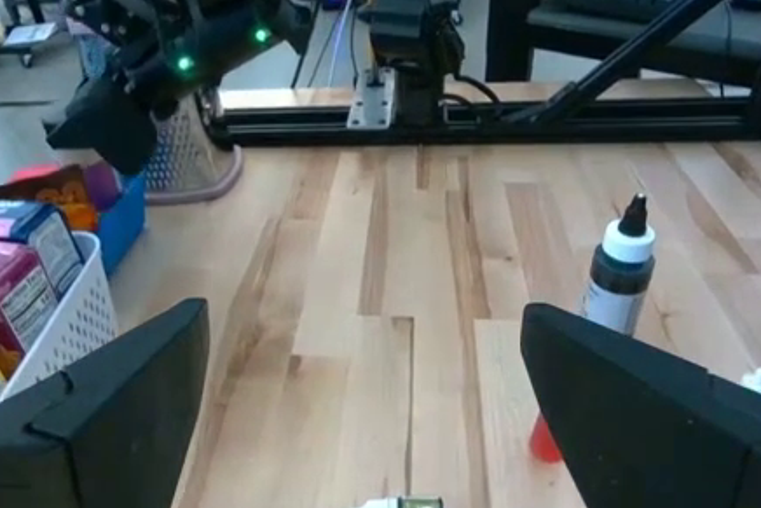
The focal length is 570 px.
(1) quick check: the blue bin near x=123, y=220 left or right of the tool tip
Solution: left
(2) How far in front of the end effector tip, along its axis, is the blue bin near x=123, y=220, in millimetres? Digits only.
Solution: 388
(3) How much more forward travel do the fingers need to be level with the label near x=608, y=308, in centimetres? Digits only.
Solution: 22.6
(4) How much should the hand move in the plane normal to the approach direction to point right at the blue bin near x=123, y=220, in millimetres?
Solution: 187 to the left, then 116 down
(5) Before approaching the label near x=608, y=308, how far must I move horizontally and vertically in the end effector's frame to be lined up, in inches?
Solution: 7.0 to the right, then 4.6 down
